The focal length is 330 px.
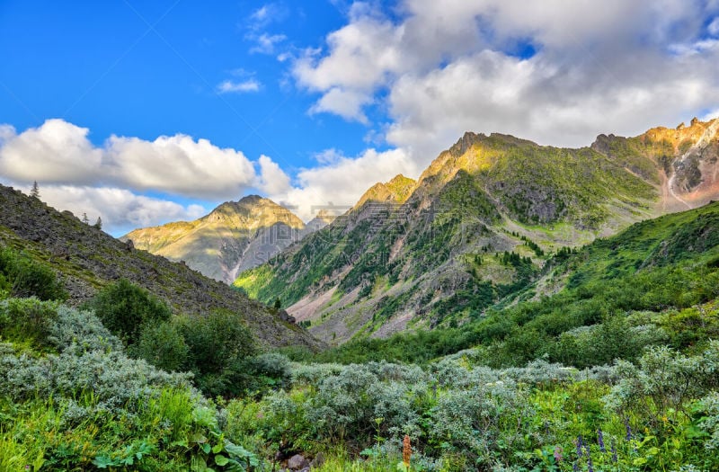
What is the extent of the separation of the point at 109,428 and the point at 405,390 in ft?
25.4

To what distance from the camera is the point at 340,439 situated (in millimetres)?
8797

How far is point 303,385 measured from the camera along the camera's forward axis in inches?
576

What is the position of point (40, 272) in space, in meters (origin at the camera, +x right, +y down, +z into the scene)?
(-24.18, 2.80, 24.78)

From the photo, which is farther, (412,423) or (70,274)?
(70,274)

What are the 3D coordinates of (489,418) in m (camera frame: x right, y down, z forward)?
(3.08, 4.32, 7.73)

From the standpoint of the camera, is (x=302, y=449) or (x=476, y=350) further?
(x=476, y=350)

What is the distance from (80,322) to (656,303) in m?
54.6

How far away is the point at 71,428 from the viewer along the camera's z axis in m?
5.05

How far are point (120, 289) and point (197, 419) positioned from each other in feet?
96.8

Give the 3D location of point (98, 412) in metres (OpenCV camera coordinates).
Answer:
(-4.30, 2.90, 5.38)

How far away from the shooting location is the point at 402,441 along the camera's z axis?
305 inches

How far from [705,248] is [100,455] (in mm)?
113318

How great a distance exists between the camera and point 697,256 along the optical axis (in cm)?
6856

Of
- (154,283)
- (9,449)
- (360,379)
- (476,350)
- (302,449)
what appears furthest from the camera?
(154,283)

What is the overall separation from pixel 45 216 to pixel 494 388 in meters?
84.1

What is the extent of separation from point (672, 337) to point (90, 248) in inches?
3258

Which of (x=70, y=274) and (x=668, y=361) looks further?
(x=70, y=274)

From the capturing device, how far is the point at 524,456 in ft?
20.6

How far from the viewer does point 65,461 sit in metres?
4.42

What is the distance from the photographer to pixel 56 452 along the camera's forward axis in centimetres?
446

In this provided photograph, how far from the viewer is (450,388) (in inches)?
431

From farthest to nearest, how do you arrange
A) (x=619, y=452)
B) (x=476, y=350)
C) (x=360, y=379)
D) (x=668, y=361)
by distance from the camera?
(x=476, y=350) → (x=360, y=379) → (x=668, y=361) → (x=619, y=452)
